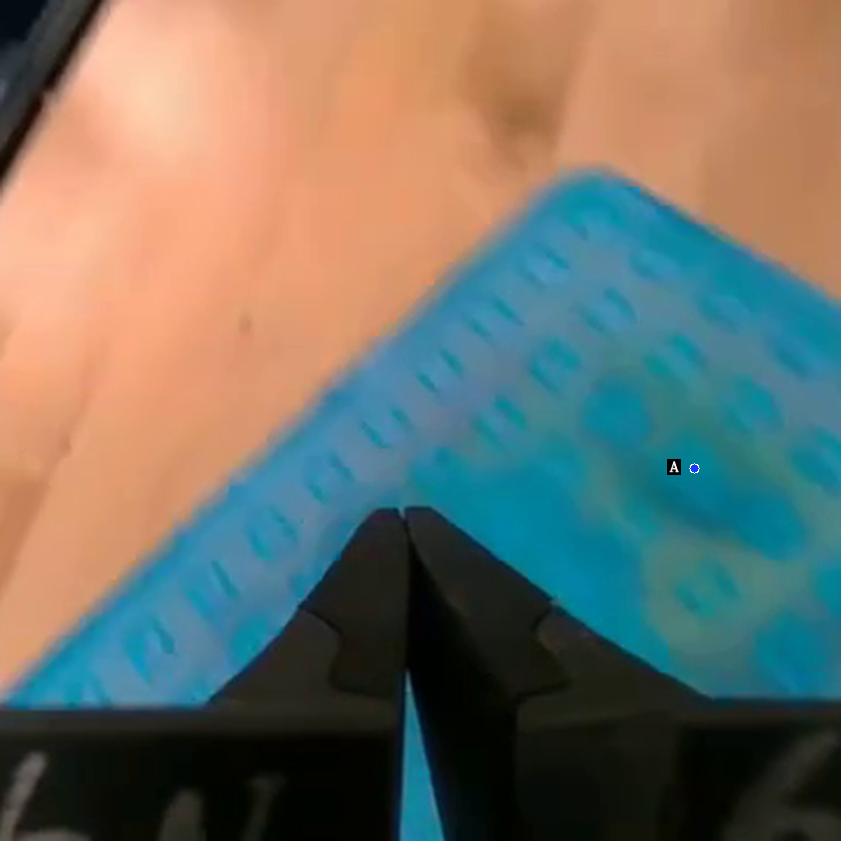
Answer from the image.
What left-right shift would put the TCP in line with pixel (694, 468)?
right 6.0 centimetres
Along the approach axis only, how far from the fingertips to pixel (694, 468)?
approximately 4.1 centimetres
